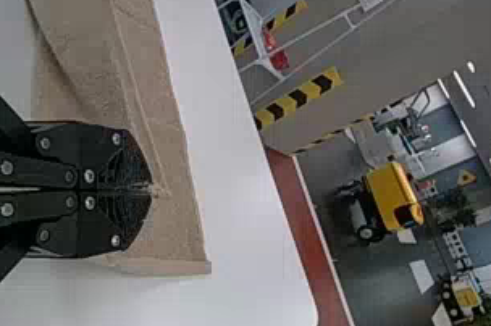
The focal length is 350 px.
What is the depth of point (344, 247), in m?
3.59
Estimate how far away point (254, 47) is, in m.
2.61
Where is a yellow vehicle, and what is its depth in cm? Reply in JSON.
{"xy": [385, 208], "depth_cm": 391.6}
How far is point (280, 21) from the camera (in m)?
2.54
